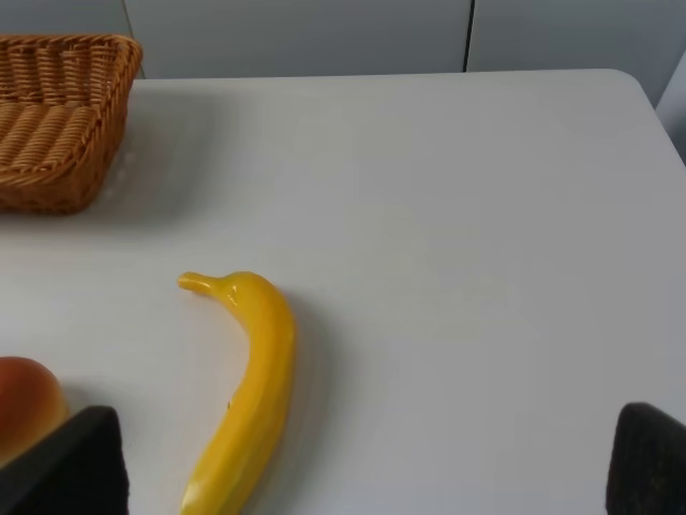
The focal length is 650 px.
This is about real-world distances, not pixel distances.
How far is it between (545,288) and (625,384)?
8.9 cm

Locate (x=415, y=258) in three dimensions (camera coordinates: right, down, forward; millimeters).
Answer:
(54, -1, 502)

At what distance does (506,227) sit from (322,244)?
148mm

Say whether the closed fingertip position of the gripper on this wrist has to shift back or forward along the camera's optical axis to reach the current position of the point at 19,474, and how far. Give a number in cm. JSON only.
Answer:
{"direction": "back", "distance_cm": 2.8}

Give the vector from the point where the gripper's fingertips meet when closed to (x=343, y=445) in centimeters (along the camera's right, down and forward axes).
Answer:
(-0.4, 8.4, 27.8)

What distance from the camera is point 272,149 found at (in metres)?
0.595

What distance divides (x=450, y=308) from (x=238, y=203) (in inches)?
7.89

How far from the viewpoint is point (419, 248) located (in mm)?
509

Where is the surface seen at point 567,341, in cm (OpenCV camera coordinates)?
(15.2, 5.7, 44.8)

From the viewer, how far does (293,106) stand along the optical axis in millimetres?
639

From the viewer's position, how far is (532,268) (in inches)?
19.42

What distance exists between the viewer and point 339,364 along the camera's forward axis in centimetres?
43.6

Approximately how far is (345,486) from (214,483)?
0.079m

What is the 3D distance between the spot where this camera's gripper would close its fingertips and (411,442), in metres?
0.293

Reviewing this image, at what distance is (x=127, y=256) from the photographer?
0.507 meters

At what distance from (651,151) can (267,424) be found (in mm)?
426

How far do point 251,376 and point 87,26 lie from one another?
1.821ft

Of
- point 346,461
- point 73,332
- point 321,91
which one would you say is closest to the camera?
point 346,461

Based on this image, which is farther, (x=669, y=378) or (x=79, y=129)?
(x=79, y=129)

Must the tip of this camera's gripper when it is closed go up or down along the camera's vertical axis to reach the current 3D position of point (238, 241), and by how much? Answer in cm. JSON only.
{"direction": "up", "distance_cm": 4.3}

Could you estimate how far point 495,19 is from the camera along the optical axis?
728 mm

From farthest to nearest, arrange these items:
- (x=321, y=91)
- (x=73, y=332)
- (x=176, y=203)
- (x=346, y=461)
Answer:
(x=321, y=91) → (x=176, y=203) → (x=73, y=332) → (x=346, y=461)

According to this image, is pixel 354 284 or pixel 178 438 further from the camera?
pixel 354 284

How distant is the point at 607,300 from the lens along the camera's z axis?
0.472 metres

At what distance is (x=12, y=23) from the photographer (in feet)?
2.518

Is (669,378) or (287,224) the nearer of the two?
(669,378)

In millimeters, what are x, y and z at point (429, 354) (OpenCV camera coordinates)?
(57, 65, 442)
